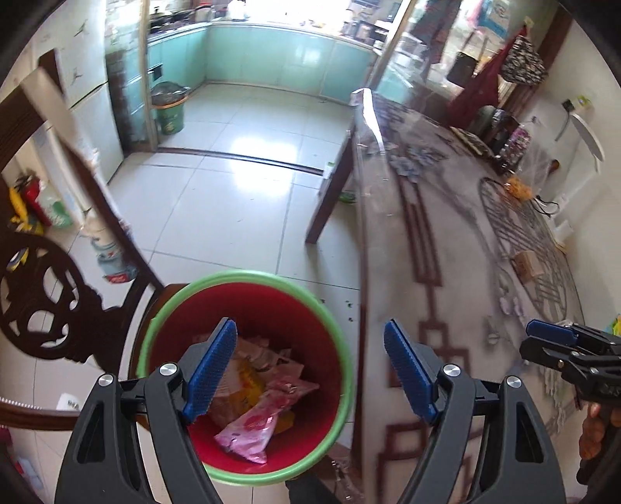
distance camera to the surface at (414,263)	24.9 cm
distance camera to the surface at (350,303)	103.3 cm
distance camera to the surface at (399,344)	9.5 cm
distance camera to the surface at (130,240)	34.2 cm
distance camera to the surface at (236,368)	29.1 cm
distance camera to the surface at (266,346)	40.1 cm
